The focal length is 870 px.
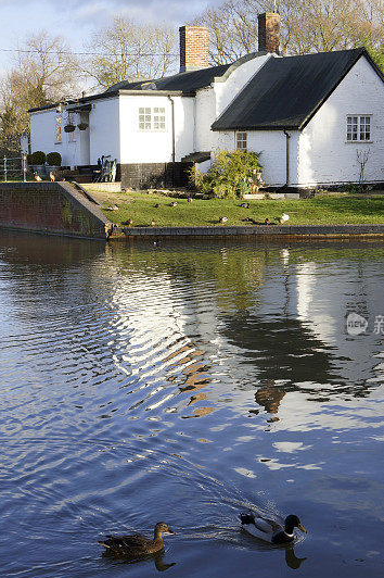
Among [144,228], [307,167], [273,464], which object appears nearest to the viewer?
[273,464]

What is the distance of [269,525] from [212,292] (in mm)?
12333

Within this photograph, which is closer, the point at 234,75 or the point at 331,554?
the point at 331,554

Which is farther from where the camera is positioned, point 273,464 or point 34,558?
point 273,464

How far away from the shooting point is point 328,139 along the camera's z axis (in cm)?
4158

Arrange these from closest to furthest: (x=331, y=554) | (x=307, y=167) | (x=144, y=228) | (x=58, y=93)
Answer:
1. (x=331, y=554)
2. (x=144, y=228)
3. (x=307, y=167)
4. (x=58, y=93)

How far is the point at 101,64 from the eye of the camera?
7280 centimetres

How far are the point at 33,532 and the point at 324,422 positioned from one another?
3.78 metres

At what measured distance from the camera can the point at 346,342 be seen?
13.3m

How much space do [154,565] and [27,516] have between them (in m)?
1.31

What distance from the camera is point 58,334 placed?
1442 cm

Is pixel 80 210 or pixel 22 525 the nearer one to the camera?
pixel 22 525

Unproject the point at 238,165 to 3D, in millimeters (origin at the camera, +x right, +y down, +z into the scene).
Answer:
(2154, -5727, 40675)

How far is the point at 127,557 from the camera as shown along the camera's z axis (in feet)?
20.3

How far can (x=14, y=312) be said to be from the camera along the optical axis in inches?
658

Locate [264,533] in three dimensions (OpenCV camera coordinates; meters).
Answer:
(0.53, 1.80, 6.31)

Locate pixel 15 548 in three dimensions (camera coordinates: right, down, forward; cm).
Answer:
(-129, 190, 636)

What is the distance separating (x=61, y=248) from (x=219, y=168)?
12898 millimetres

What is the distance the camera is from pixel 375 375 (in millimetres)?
11262

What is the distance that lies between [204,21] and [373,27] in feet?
46.7

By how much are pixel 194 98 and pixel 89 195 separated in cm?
1058

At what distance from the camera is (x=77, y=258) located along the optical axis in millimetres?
26888

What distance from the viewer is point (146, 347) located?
43.3 ft
